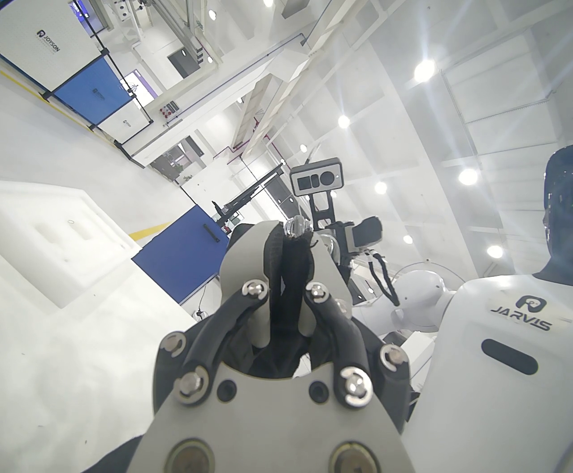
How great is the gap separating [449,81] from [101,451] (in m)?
3.597

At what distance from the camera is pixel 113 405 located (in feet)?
0.757

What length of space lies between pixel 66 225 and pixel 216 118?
7037 millimetres

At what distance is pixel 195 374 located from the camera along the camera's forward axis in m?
0.059

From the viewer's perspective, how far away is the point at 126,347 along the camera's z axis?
318 millimetres

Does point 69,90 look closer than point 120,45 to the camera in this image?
Yes

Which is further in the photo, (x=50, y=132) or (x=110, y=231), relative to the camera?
(x=50, y=132)

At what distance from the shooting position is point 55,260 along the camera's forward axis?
0.264 meters

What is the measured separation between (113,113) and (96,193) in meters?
2.676

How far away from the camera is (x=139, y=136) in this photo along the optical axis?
13.650 feet

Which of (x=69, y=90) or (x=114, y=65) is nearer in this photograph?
(x=69, y=90)

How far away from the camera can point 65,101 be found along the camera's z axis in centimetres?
284.4

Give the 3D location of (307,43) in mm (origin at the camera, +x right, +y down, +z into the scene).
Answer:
(350, -3111, 3370)

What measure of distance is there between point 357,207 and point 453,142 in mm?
2680

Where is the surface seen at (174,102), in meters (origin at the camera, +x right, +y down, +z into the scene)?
(-2.167, -2.595, 3.953)

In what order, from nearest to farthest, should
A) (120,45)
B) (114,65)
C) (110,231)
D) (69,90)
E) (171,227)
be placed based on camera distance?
1. (110,231)
2. (171,227)
3. (69,90)
4. (114,65)
5. (120,45)

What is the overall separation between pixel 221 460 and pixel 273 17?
4.930 m

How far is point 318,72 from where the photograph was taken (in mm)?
3804

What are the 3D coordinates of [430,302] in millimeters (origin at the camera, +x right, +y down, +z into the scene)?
(314, 144, 471)

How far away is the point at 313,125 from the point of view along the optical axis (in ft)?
15.828

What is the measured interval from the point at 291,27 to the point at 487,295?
477.1 centimetres

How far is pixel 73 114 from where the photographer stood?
3.154m

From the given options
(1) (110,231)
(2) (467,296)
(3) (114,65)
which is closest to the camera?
(2) (467,296)
